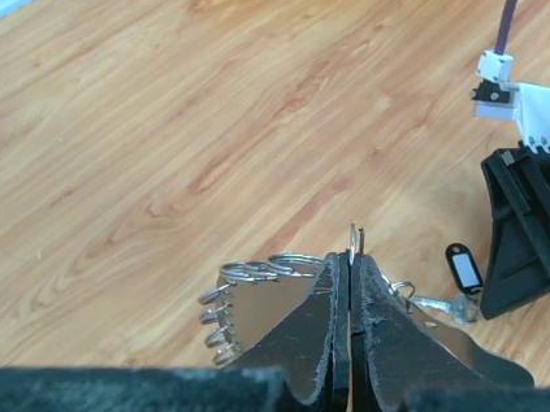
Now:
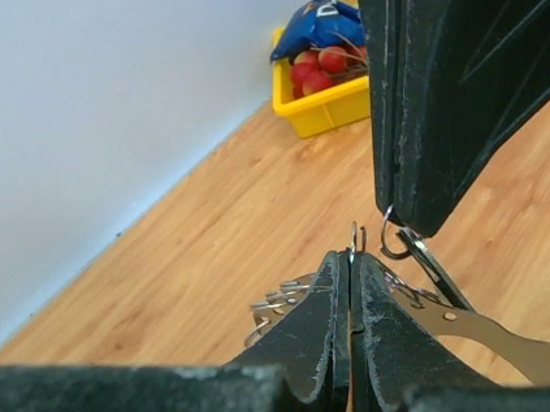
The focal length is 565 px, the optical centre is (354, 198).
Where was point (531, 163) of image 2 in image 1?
[433, 82]
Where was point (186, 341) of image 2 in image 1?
[33, 180]
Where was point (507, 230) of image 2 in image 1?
[397, 144]
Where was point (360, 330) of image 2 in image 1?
on the gripper
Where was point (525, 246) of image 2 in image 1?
[410, 163]
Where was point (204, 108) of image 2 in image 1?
out of view
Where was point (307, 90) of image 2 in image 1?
out of view
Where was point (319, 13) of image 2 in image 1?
out of view
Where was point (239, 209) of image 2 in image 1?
[116, 46]
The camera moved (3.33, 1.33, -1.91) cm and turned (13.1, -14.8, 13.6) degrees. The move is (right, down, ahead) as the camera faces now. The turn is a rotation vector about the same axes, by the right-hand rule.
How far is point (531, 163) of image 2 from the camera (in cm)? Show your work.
Match in image 1: (433, 82)
Lens distortion: small
Corrected for the turn = (433, 82) rotated by (-13.1, 14.8, -13.6) degrees = (570, 175)
Shift in x = 570 - 531 = 39 px
Pixels from centre = 570 - 354 = 216 px
Depth = (focal length * move right - pixels from centre * move ahead) / shift = (565 * 3.33 - 216 * (-1.91)) / 39 = (1881.45 - (-412.56)) / 39 = 2294.01 / 39 = 58.8 cm
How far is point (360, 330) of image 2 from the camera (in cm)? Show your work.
Match in image 1: it moves with the camera, so can't triangulate
Depth ≈ 9.3 cm
